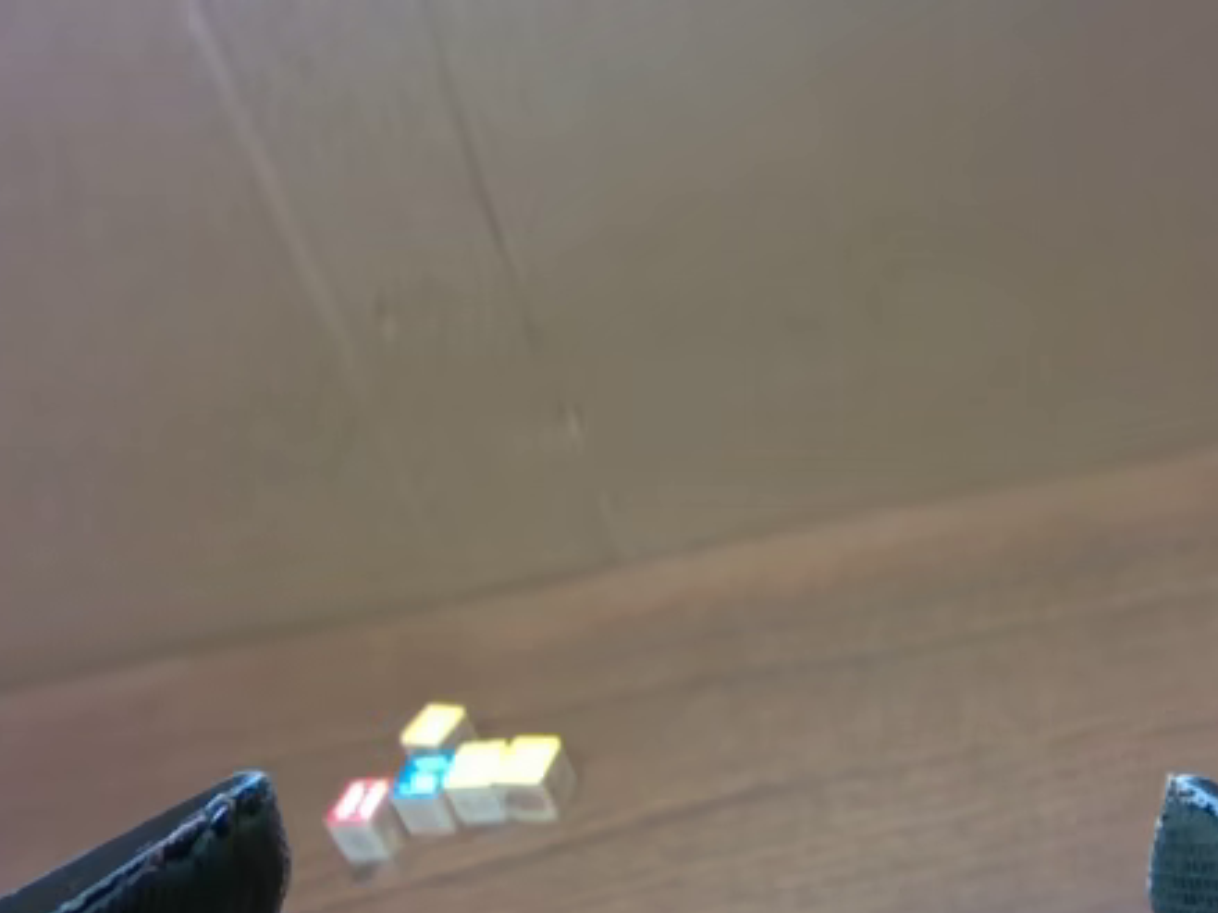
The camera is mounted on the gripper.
> Give me the width of the pale block at (534, 781), please.
A: 84 millimeters
B: 180 millimeters
C: 40 millimeters
C: 40 millimeters
> How far does the pale block at (534, 781) lie from the point of view of this shot?
A: 470 millimeters
B: 729 millimeters
A: 470 millimeters
